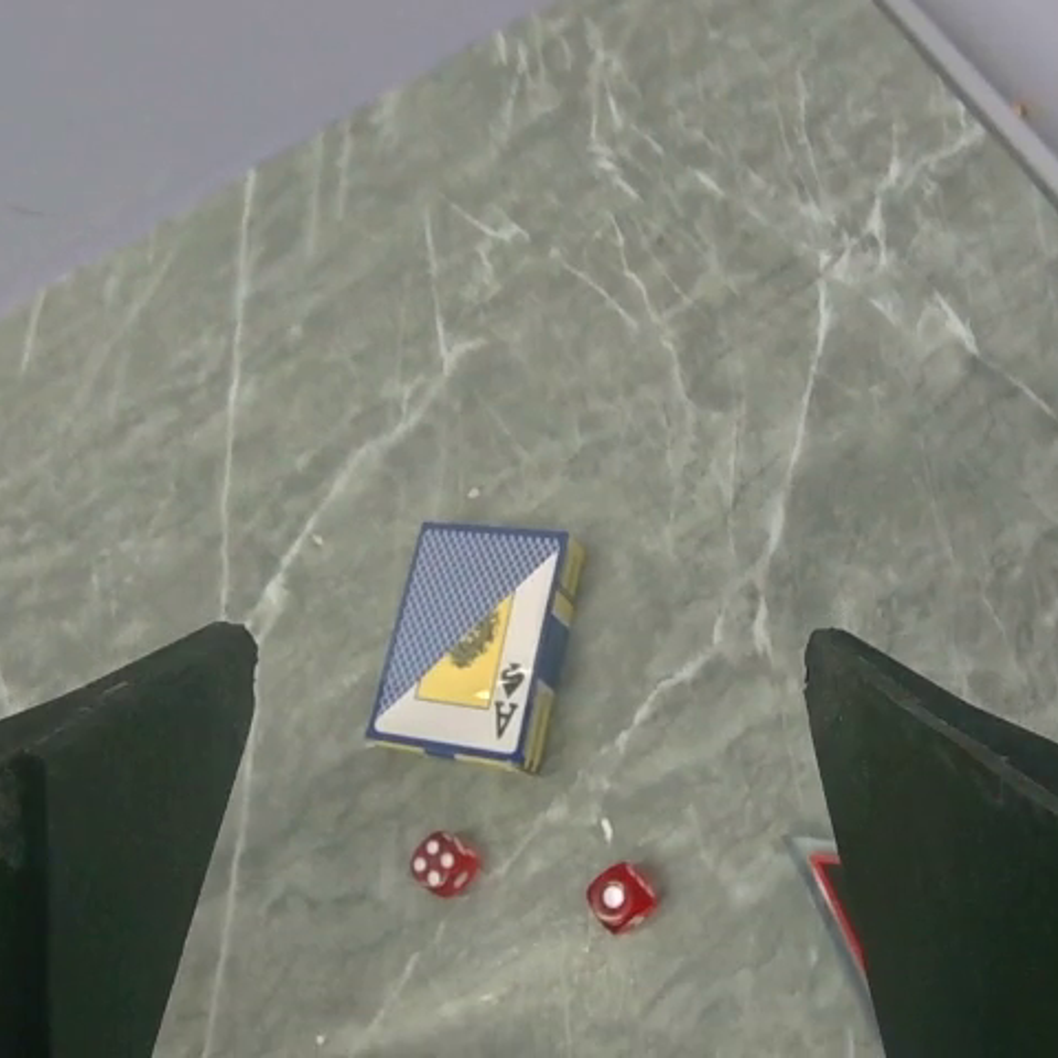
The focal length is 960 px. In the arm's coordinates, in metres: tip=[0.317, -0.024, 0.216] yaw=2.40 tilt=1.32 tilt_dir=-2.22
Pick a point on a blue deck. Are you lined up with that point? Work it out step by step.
Blue deck: at (474, 646)
Where the gripper would land if it went straight down: (748, 822)
Gap right in the image ≈ -0.094 m
Gap up in the image ≈ 0.066 m
Image right, in the arm's axes = (cos(yaw), sin(yaw)) = (cos(2.40), sin(2.40)) = (-0.737, 0.675)
Image up, in the arm's axes = (-sin(yaw), cos(yaw)) = (-0.675, -0.737)
Move = gap right · image right + gap up · image up = -0.094 · (-0.737, 0.675) + 0.066 · (-0.675, -0.737) = (0.025, -0.112) m
Goal = tip + move = (0.317, -0.024) + (0.025, -0.112) = (0.342, -0.136) m
Distance to move = √(0.025² + (-0.112)²) = 0.115 m
Lined up (within 0.02 m)? 0.115 ≥ 0.02, so no
